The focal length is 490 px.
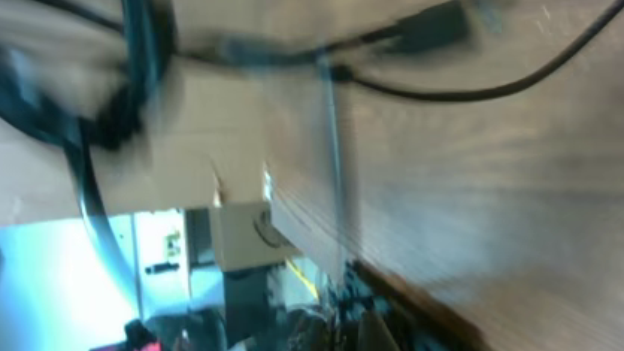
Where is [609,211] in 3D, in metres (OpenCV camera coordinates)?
(0.185, 0.022, 0.285)

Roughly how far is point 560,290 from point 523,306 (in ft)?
0.141

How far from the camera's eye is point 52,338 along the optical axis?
3.383 metres

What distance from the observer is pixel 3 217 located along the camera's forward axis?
83.4 cm

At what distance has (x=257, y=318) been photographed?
3.637 meters

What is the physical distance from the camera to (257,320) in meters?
3.634

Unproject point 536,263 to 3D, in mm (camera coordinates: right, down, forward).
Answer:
(166, 65, 347)

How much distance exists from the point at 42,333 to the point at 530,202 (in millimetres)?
3709

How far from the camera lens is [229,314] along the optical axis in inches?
141.84

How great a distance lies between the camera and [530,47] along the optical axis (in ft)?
1.082

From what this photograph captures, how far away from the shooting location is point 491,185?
38.3cm

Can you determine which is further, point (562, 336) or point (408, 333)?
point (408, 333)

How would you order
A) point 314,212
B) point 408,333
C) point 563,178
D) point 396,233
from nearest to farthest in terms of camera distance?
point 563,178 → point 408,333 → point 396,233 → point 314,212

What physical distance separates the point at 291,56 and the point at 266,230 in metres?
2.365

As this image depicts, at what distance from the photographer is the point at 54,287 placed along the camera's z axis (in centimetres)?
333.4

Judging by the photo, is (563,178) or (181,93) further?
(181,93)

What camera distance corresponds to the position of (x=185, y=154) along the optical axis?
3.062ft

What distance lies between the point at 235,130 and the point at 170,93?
0.135 meters

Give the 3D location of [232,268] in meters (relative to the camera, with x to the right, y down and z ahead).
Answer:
(-0.484, 0.567, 3.068)

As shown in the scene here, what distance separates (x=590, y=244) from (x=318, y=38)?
487 millimetres

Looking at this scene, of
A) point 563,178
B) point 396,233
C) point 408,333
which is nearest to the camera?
point 563,178

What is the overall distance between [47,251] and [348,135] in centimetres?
322.5

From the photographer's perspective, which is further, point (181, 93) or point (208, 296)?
point (208, 296)
